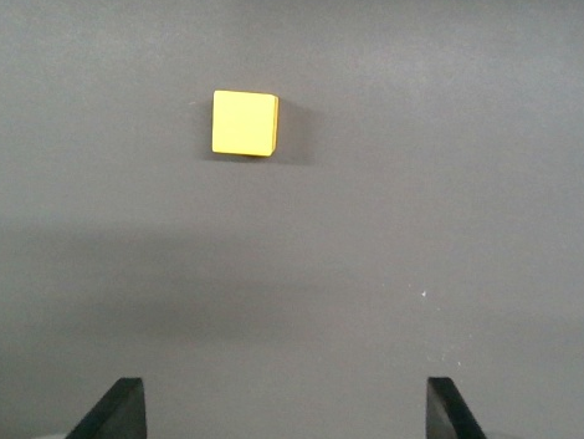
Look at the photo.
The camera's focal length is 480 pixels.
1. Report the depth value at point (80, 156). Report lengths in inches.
The camera is 17.9 in from point (80, 156).
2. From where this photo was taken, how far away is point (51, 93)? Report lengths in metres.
0.443 m or so.
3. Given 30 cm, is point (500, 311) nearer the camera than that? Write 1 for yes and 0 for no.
0
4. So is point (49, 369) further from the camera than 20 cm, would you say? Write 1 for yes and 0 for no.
1
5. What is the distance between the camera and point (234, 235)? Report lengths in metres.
0.466 m or so.
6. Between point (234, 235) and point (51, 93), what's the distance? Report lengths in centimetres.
Close to 21.0 cm.
